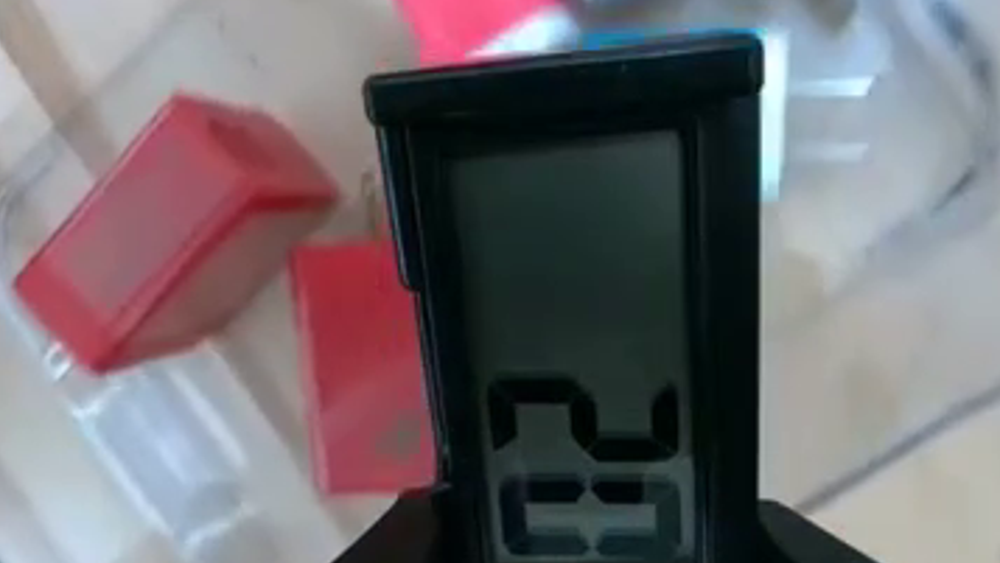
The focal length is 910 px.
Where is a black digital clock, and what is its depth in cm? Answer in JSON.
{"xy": [570, 161], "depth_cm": 8.9}
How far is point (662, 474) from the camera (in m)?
0.099
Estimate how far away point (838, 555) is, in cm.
8.7
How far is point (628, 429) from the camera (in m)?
0.097
